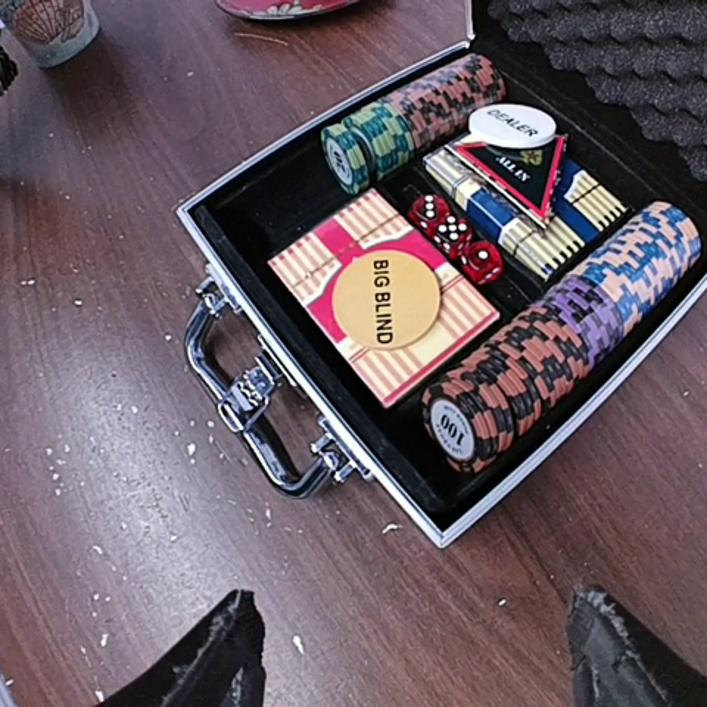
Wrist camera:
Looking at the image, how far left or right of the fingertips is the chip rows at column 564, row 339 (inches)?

right by 2.4

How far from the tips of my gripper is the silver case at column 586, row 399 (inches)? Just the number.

5.2

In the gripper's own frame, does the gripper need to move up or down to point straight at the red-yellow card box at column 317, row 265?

up

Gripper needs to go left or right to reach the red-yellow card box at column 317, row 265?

left

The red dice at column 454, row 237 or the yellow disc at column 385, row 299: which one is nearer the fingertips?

yellow disc

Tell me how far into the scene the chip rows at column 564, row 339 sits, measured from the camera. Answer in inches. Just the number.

7.6

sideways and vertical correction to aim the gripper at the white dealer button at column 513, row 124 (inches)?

right by 2.1, up by 3.9

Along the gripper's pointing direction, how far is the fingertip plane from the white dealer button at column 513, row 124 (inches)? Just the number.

8.2

